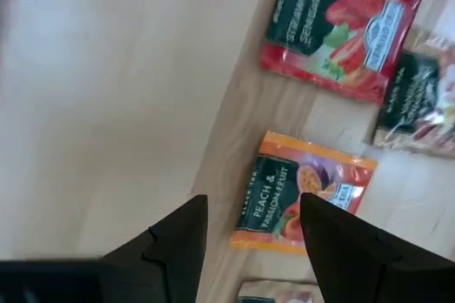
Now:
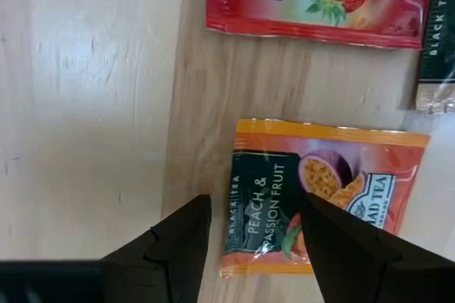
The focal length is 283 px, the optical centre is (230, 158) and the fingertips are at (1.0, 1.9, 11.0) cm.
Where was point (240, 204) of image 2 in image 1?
[253, 193]
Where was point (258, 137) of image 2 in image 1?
[276, 146]
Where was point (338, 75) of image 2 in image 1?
[330, 112]
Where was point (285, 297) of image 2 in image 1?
[264, 268]
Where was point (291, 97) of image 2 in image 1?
[299, 121]
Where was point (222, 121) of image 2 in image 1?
[250, 129]
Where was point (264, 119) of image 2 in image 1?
[282, 134]
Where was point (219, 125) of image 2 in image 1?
[248, 131]
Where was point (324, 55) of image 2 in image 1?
[325, 97]
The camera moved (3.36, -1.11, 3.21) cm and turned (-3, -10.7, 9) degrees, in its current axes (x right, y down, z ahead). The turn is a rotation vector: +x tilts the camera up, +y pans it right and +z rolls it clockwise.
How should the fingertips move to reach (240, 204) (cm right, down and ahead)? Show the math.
In image 1: (253, 193)
Lens distortion: small
With the camera's turn undone = (253, 193) rotated by (3, 10.7, -9) degrees = (311, 171)
Shift in x = 311 - 240 = 71 px
Pixels from centre = 311 - 230 = 81 px
Depth = (focal length · move right - pixels from centre · move ahead) / shift = (283 · 3.36 - 81 · 3.21) / 71 = (950.88 - 260.01) / 71 = 690.87 / 71 = 9.7 cm
Right of the camera = (x - centre x) · depth / focal length = (240 - 230) · 9.7 / 283 = 0.3 cm
Down from the camera = (y - centre y) · depth / focal length = (204 - 158) · 9.7 / 283 = 1.6 cm
Offset = (right, down, depth) - fingertips = (0.3, 1.6, 9.7) - (1.0, 1.9, 11.0) = (-0.7, -0.3, -1.3) cm
Between the fingers? yes
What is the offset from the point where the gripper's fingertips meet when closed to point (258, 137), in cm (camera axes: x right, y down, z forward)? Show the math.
In image 1: (276, 146)
Lens distortion: small
With the camera's turn undone = (276, 146) rotated by (3, 10.7, -9) degrees = (329, 118)
Shift in x = 329 - 258 = 71 px
Pixels from centre = 329 - 230 = 99 px
Depth = (focal length · move right - pixels from centre · move ahead) / shift = (283 · 3.36 - 99 · 3.21) / 71 = (950.88 - 317.79) / 71 = 633.09 / 71 = 8.9 cm
Right of the camera = (x - centre x) · depth / focal length = (258 - 230) · 8.9 / 283 = 0.9 cm
Down from the camera = (y - centre y) · depth / focal length = (137 - 158) · 8.9 / 283 = -0.7 cm
Offset = (right, down, depth) - fingertips = (0.9, -0.7, 8.9) - (1.0, 1.9, 11.0) = (-0.1, -2.6, -2.1) cm
Between the fingers? no
